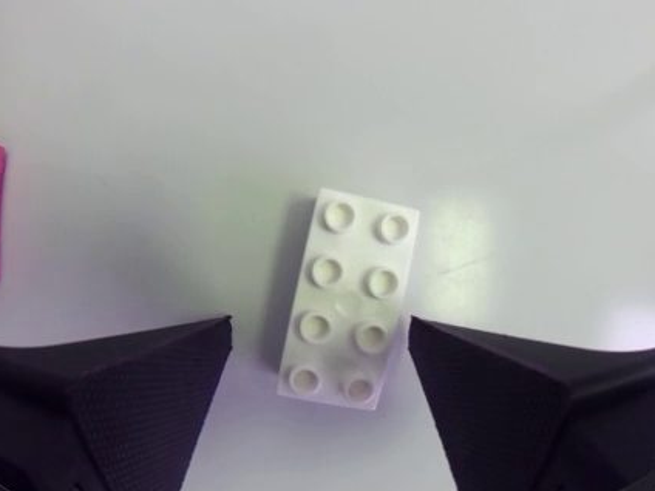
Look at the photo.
* **the white brick seen at (x=349, y=298) distance from viewpoint (cm):** 11
* **the white brick seen at (x=349, y=298) to the surface at (x=521, y=269) straight line (cm):** 7
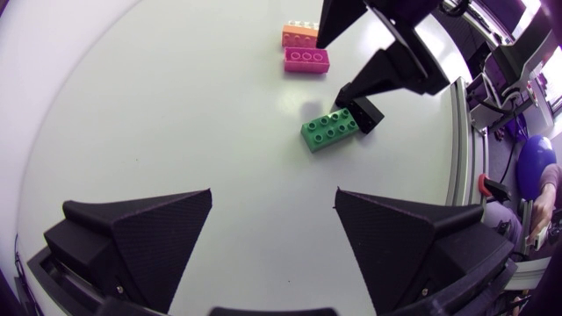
* **the surface at (x=172, y=177) distance from viewpoint (cm):** 22
* **the green brick seen at (x=330, y=130) to the surface at (x=267, y=66) straight line (cm):** 14
